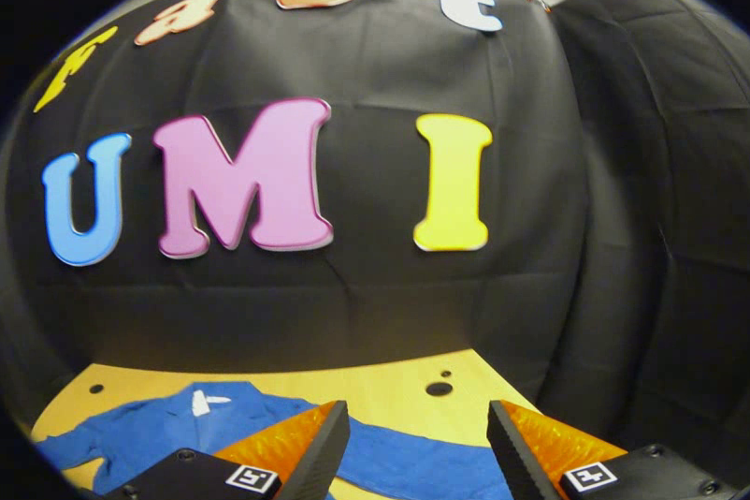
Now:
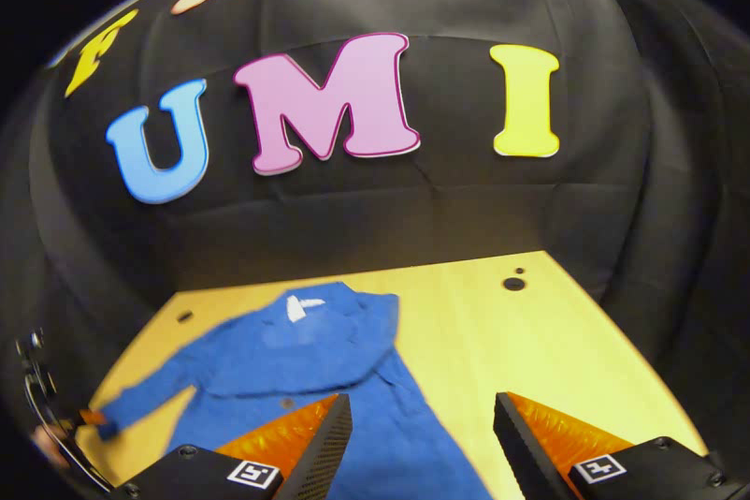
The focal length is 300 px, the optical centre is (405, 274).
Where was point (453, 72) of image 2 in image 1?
[373, 149]
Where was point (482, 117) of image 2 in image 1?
[402, 203]
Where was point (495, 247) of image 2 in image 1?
[417, 349]
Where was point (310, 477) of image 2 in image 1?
on the gripper
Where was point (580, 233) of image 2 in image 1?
[515, 327]
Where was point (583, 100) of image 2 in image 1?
[515, 179]
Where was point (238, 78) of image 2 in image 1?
[157, 139]
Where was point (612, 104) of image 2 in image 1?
[547, 181]
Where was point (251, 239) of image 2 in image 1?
[156, 324]
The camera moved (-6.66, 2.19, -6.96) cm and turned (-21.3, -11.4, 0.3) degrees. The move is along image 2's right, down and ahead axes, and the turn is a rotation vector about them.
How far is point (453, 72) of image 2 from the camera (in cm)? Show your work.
Same point in image 1: (373, 149)
Lens distortion: too large to triangulate
Estimated depth ~ 47.2 cm
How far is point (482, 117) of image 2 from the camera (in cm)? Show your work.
Same point in image 1: (402, 203)
Lens distortion: too large to triangulate
Estimated depth ~ 53.9 cm
